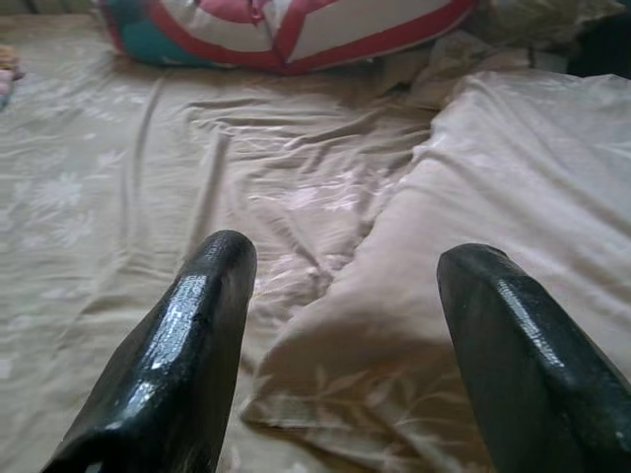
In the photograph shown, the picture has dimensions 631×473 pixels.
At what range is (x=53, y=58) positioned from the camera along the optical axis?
89.9 cm

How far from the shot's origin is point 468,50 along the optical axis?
678 mm

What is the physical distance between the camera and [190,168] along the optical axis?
0.598 m

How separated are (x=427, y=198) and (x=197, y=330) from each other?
0.359m

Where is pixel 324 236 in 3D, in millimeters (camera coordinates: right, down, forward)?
(8, -2, 481)

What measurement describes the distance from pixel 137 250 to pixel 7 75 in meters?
0.624

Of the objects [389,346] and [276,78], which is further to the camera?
[276,78]

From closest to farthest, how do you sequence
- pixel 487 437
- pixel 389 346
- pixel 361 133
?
pixel 487 437
pixel 389 346
pixel 361 133

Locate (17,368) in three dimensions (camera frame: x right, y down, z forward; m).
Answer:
(-0.286, 0.124, 0.371)

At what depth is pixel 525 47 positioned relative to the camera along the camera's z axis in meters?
0.697

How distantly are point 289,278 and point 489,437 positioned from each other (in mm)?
357

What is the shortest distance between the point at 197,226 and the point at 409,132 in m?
0.370

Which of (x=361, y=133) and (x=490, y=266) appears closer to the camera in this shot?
(x=490, y=266)

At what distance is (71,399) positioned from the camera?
346 millimetres

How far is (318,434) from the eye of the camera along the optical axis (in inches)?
12.30

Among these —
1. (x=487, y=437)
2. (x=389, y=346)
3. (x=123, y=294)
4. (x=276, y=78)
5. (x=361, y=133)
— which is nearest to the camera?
(x=487, y=437)

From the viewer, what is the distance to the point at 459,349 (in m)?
0.095

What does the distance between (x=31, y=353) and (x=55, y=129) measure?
476mm

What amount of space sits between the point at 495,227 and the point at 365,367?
0.550 ft

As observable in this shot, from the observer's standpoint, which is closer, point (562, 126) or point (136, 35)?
point (562, 126)

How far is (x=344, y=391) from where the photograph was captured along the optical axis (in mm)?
317

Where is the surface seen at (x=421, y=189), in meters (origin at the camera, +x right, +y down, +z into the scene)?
(0.107, -0.049, 0.407)

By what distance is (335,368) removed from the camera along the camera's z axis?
12.65 inches
